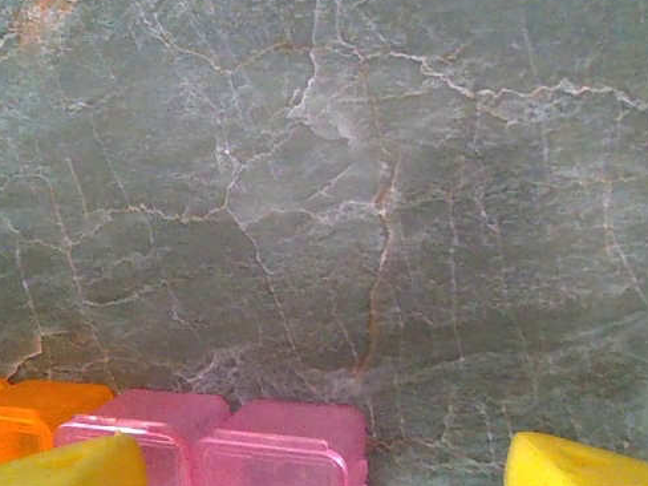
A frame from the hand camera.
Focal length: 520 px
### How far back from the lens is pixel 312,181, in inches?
About 4.0 inches.

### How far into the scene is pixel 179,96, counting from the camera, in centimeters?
10.7 centimeters.

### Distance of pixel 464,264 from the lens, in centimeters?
Close to 9.6 centimeters.

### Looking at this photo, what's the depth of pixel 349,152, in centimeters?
Maybe 10.0 centimeters.

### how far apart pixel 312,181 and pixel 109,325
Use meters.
Looks like 0.058 meters.

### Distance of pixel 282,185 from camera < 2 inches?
nope

